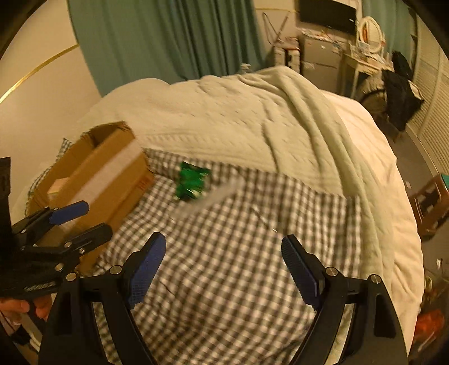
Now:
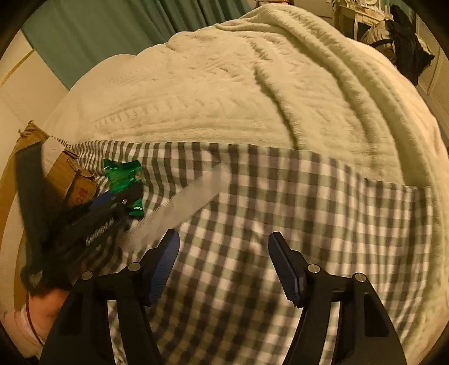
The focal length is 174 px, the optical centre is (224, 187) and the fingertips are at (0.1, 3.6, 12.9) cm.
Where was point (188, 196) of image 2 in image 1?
[220, 190]
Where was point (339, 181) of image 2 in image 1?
[297, 189]
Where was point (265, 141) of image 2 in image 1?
[263, 168]
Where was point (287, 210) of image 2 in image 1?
[270, 199]
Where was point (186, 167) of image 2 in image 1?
[222, 175]
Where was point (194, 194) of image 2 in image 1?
[224, 190]
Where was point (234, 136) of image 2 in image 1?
[248, 164]
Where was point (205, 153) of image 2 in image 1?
[233, 170]
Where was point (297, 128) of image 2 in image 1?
[279, 163]
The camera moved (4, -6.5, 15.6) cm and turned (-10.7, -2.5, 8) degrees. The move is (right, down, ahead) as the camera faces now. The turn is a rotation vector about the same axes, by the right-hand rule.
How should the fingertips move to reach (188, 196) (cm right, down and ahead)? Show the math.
In image 1: (220, 190)
Lens distortion: small
Without the rotation = (220, 190) rotated by (10.7, 2.5, -8) degrees = (226, 157)
Disparity in y = 157 - 196 = -39 px
Pixels from centre = 157 - 187 = -30 px
Depth = (focal length * move down - pixels from centre * move ahead) / disparity = (174 * (-6.5) - (-30) * 15.6) / (-39) = (-1131 - (-468)) / (-39) = -663 / (-39) = 17.0 cm
Right of the camera = (x - centre x) * depth / focal length = (188 - 224) * 17.0 / 174 = -3.5 cm
Down from the camera = (y - centre y) * depth / focal length = (196 - 187) * 17.0 / 174 = 0.9 cm
Offset = (right, down, depth) - fingertips = (-3.5, 0.9, 17.0) - (0.1, 3.6, 12.9) = (-3.6, -2.7, 4.1) cm
Between the fingers? no
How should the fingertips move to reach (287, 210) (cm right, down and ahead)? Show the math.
In image 1: (270, 199)
Lens distortion: small
Without the rotation = (270, 199) rotated by (10.7, 2.5, -8) degrees = (278, 159)
Disparity in y = 159 - 210 = -51 px
Pixels from centre = 159 - 187 = -28 px
Depth = (focal length * move down - pixels from centre * move ahead) / disparity = (174 * (-6.5) - (-28) * 15.6) / (-51) = (-1131 - (-436.8)) / (-51) = -694.2 / (-51) = 13.6 cm
Right of the camera: about 5.2 cm
Down from the camera: about 1.9 cm
Offset = (right, down, depth) - fingertips = (5.2, 1.9, 13.6) - (0.1, 3.6, 12.9) = (5.1, -1.7, 0.7) cm
Between the fingers? no
